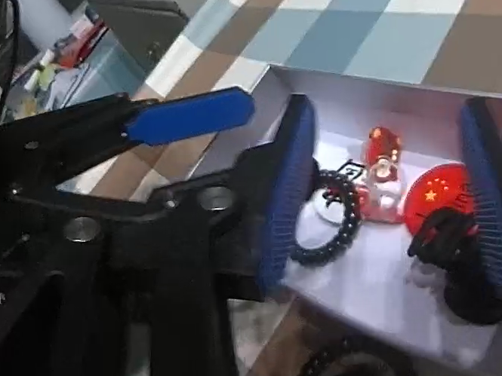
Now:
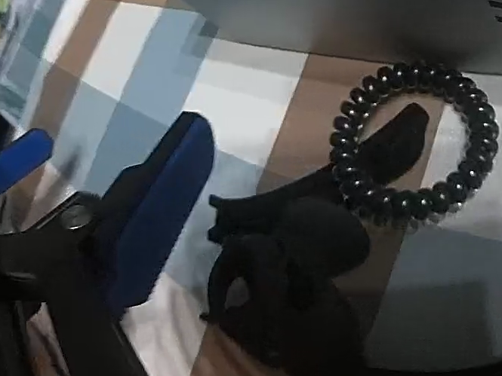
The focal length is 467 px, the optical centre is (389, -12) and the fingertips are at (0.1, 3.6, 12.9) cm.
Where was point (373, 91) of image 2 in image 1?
[335, 351]
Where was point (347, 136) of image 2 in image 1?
out of view
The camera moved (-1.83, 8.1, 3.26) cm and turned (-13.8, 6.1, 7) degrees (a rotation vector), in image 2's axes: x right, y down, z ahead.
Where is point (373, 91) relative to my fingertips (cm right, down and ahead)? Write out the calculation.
Match in image 1: (335, 351)
Lens distortion: too large to triangulate
Estimated depth ~ 14.6 cm
Right of the camera = (x - centre x) * depth / focal length = (373 - 389) * 14.6 / 467 = -0.5 cm
Down from the camera = (y - centre y) * depth / focal length = (91 - (-12)) * 14.6 / 467 = 3.2 cm
Offset = (right, down, depth) - fingertips = (-0.5, 3.2, 14.6) - (0.1, 3.6, 12.9) = (-0.6, -0.4, 1.7) cm
Is that point where the fingertips would close? no
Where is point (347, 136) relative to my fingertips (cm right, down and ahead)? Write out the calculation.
Match in image 1: out of view, so can't triangulate
Estimated depth ~ 13.7 cm
Right of the camera ~ -1.3 cm
Down from the camera ~ 4.5 cm
Offset = (right, down, depth) - fingertips = (-1.3, 4.5, 13.7) - (0.1, 3.6, 12.9) = (-1.4, 0.9, 0.8) cm
Is that point where the fingertips would close? maybe
